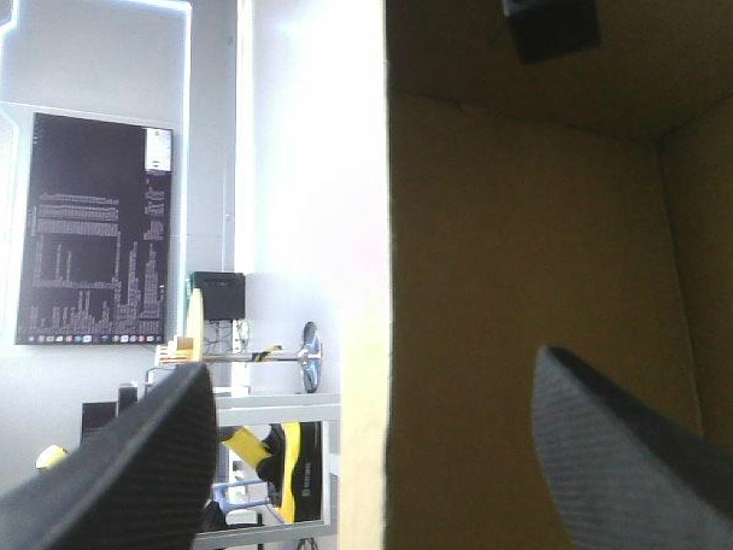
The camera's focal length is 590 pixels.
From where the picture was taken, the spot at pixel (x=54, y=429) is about 558.4 cm away.
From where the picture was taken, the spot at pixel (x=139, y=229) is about 613.4 cm away.
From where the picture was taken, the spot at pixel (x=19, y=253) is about 563.9 cm away.
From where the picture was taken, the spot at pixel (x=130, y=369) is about 592.4 cm away.
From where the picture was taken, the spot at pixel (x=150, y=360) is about 600.2 cm away.
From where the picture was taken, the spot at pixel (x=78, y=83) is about 614.3 cm away.
